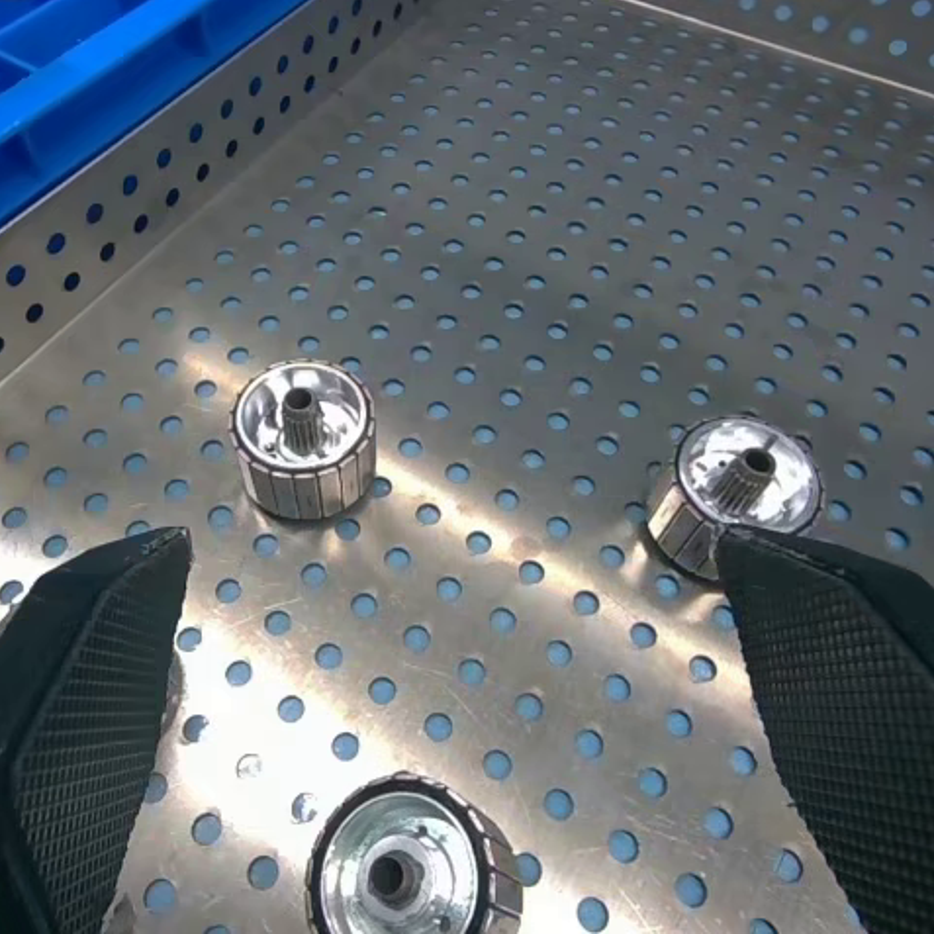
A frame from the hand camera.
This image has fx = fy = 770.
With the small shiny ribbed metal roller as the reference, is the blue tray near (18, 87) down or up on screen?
Up

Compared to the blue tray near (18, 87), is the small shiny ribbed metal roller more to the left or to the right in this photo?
Right

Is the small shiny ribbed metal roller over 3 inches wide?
No

